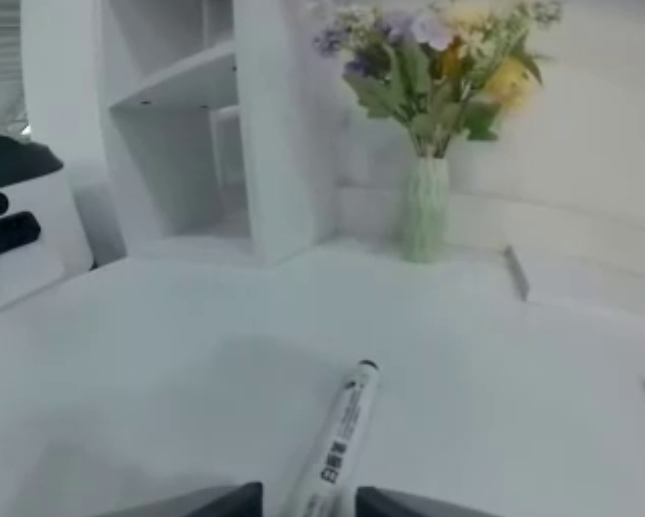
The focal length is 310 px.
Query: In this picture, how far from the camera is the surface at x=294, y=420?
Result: ~141mm.
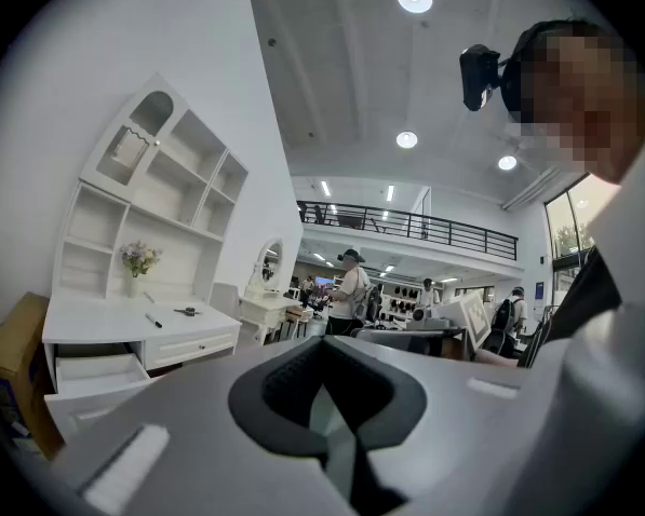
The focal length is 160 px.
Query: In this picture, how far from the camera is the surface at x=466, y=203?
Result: ~4346mm.
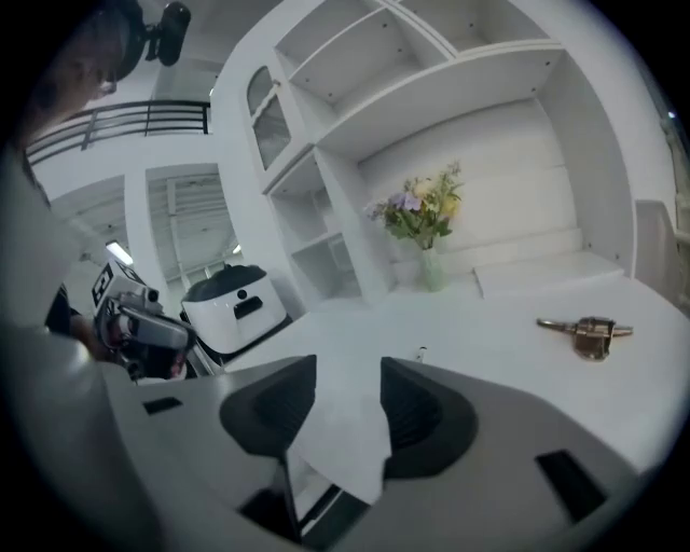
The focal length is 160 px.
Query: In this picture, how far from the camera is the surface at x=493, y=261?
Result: ~419mm.
